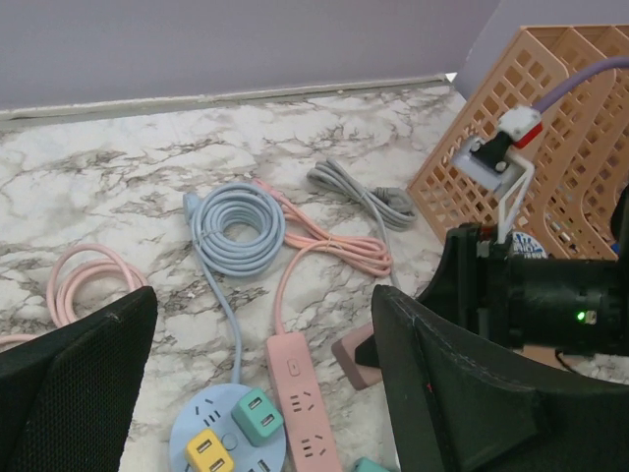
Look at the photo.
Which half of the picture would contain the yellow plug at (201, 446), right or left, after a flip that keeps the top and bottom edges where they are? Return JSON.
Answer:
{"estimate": "right"}
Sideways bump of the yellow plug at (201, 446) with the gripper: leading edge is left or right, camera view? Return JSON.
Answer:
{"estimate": "left"}
